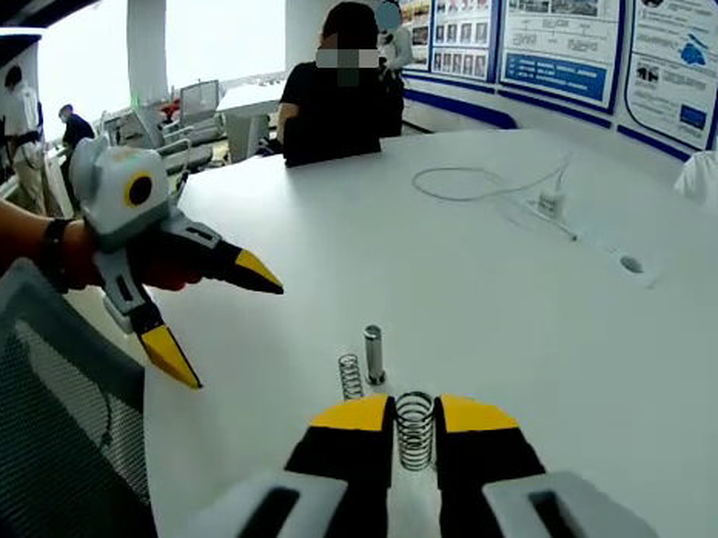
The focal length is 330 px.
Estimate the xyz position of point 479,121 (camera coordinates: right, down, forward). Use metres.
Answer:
(1.179, -1.489, 2.840)

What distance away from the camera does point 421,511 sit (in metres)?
0.16

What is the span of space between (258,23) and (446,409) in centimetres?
472.1

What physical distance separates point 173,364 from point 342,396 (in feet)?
0.42

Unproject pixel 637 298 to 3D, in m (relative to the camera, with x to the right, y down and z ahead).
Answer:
(0.331, 0.045, 0.284)

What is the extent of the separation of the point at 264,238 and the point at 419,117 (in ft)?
13.13

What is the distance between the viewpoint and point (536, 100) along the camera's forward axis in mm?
2083

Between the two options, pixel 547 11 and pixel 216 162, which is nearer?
pixel 547 11

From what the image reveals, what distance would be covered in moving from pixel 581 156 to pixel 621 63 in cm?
148.6

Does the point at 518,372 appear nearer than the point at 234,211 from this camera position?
Yes

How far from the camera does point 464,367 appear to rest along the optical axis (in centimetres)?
25.4

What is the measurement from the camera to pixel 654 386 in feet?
0.63

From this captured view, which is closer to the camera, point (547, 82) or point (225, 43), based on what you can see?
point (547, 82)

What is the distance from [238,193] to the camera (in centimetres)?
57.9

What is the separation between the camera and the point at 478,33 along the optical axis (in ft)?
7.71

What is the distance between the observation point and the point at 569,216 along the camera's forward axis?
1.489ft

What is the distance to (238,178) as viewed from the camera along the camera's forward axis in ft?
2.12

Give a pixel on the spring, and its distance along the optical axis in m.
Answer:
(413,432), 0.115 m
